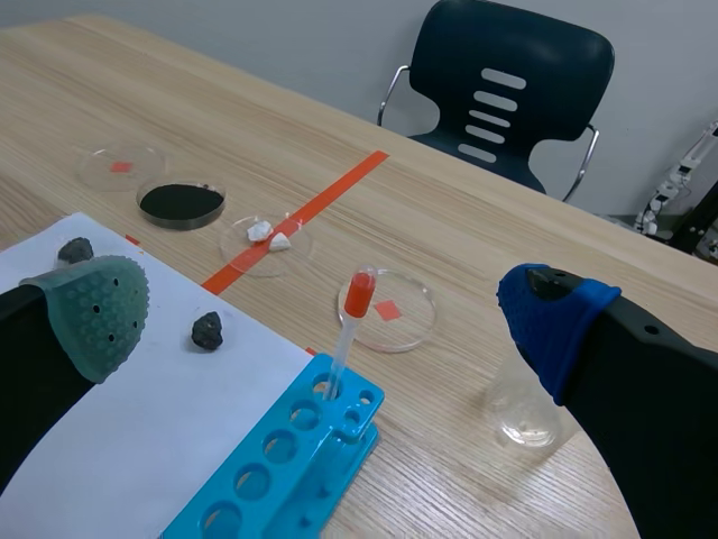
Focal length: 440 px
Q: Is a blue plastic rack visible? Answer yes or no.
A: yes
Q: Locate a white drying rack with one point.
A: not in view
